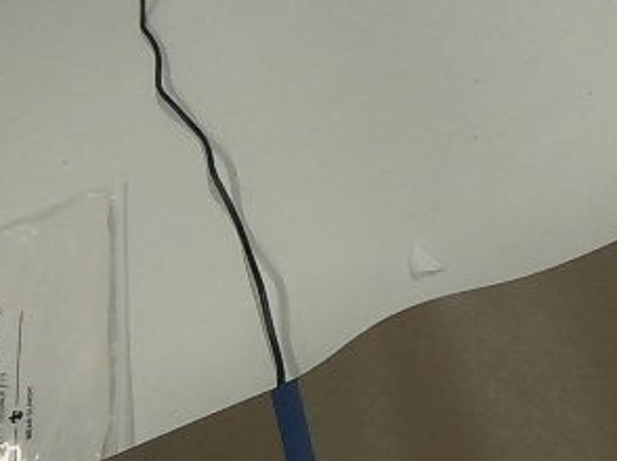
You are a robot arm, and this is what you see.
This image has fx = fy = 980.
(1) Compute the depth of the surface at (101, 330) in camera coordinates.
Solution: Roughly 52.2 centimetres from the viewpoint.
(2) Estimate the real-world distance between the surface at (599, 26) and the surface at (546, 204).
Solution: Just about 11.4 centimetres.
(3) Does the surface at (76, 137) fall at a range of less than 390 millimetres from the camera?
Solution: no
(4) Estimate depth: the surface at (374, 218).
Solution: That's 49.4 centimetres.
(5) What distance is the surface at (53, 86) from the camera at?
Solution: The depth is 66.4 centimetres.
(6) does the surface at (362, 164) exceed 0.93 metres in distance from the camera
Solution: no
